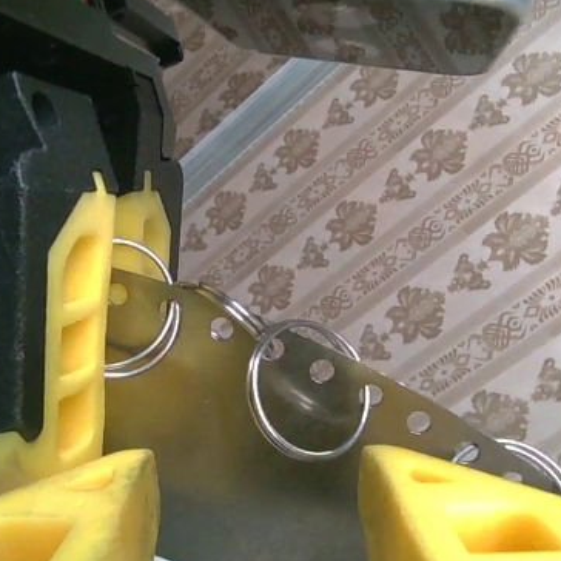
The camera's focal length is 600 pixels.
Q: how much the gripper must go left-right, up-down and front-back for touching the thin metal plate seen at 264,523, in meters? Format: JSON Use signs: + is right and down and forward.
A: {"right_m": 0.001, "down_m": 0.020, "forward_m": 0.008}
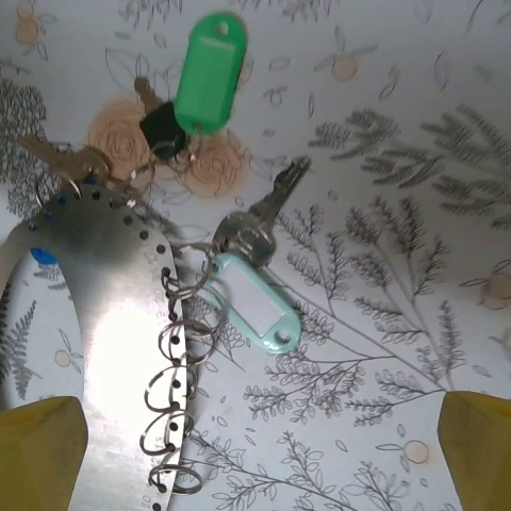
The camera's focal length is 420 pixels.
Q: how much the gripper must go left-right, up-down and front-back for touching the green-tagged key seen at 217,43, in meters? Format: JSON Use signs: + is right and down and forward.
A: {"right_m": -0.016, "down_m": -0.079, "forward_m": 0.117}
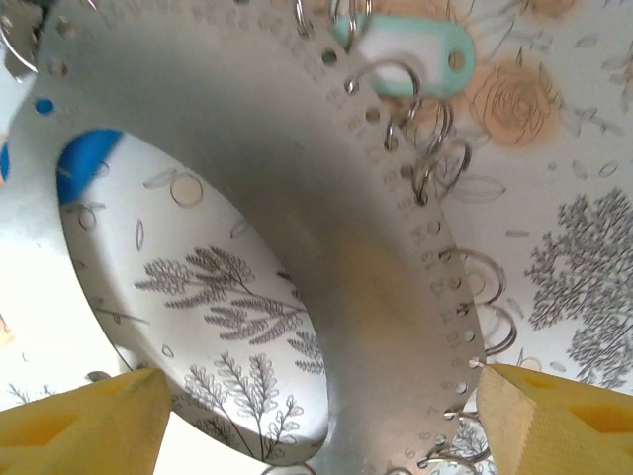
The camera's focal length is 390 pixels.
Q: how much the gripper must go left-right, up-down and front-back for touching the green-tagged key seen at 438,48, in meters? Format: JSON Count right and down and forward as positive.
A: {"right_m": 0.037, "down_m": -0.074, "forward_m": 0.065}
